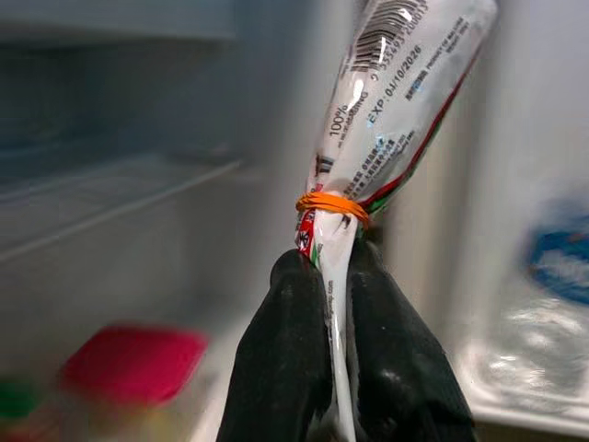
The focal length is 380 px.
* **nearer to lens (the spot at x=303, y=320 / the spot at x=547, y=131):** spot at x=303, y=320
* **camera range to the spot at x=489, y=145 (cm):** 26.3
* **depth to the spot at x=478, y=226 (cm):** 27.1
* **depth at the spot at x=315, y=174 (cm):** 9.0
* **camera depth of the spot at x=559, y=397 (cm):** 29.0
